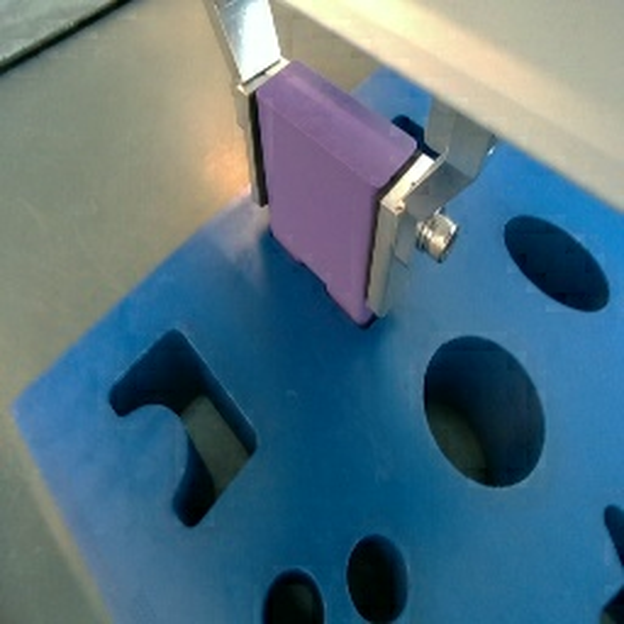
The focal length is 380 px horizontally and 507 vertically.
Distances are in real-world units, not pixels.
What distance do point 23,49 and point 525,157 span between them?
1.219ft

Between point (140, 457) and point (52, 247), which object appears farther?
point (52, 247)

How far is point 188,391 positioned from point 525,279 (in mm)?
152

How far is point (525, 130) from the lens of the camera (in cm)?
6.7

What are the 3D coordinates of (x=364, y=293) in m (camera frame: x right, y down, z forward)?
(0.021, -0.005, 0.134)

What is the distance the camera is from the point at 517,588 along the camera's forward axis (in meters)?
0.112

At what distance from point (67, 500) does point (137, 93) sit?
25.0 centimetres

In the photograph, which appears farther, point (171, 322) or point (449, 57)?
point (171, 322)

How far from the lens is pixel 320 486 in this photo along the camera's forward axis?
0.404 feet

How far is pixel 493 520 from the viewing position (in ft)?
0.392

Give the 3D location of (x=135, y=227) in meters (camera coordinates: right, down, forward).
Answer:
(-0.105, -0.039, 0.235)

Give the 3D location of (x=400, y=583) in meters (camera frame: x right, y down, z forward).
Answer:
(0.030, 0.065, 0.120)

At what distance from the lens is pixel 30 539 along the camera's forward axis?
0.524 ft

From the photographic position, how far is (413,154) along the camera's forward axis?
0.109 meters

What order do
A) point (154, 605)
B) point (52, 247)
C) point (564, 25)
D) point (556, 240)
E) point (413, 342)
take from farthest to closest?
point (52, 247) → point (556, 240) → point (413, 342) → point (154, 605) → point (564, 25)

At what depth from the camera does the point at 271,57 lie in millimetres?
131

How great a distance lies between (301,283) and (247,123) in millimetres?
51

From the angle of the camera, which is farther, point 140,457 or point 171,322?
point 171,322

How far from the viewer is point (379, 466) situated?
126 millimetres

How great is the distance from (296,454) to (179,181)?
18.0 cm

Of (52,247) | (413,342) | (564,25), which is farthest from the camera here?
(52,247)

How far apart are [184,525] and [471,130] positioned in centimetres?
11.7

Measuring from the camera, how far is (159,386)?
15.7 centimetres
